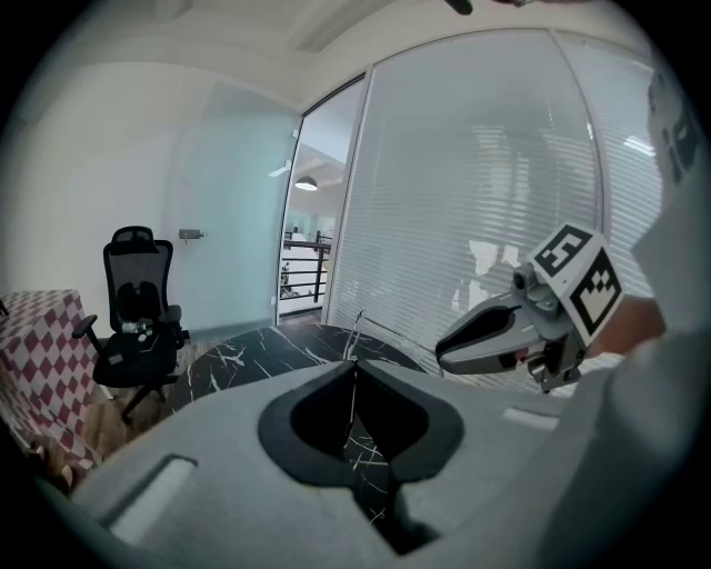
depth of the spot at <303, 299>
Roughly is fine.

About 94 inches.

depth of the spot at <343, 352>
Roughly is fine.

About 23 inches.

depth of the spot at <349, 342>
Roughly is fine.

About 26 inches.

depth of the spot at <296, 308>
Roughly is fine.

About 89 inches.

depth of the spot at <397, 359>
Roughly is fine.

About 24 inches.

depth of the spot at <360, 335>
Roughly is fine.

About 29 inches.

